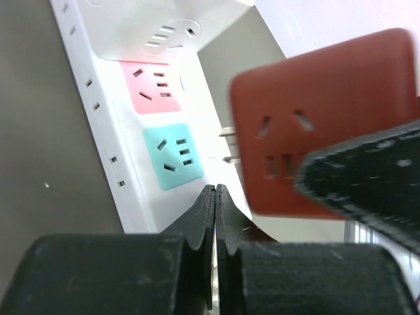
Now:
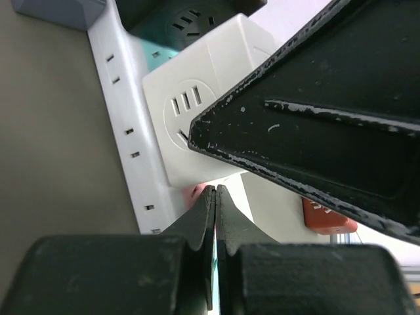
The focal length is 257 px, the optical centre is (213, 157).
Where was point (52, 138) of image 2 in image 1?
[10, 45]
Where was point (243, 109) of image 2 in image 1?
moved
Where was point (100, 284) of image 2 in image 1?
on the gripper
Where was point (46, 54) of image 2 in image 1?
out of view
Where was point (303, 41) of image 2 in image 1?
moved
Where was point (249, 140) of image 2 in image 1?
moved
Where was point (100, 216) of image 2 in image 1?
[64, 124]
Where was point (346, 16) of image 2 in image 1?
moved
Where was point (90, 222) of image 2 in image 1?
[53, 126]
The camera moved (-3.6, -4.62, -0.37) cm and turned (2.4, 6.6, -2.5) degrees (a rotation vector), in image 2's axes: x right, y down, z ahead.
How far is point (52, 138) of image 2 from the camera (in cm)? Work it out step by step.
In image 1: (10, 45)
Lens distortion: small
With the camera's turn undone = (10, 45) rotated by (-2.4, -6.6, 2.5) degrees = (-33, 37)
Parallax in y = 37 − 138 = -101 px
Pixels from centre = 37 − 157 = -120 px
Depth = (focal length × move down − pixels from centre × move ahead) / parallax = (257 × (-4.62) − (-120) × (-0.37)) / (-101) = (-1187.34 − 44.4) / (-101) = -1231.74 / (-101) = 12.2 cm
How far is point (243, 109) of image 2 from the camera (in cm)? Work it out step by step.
In image 1: it moved, so can't triangulate
Depth by eye ≈ 8.9 cm
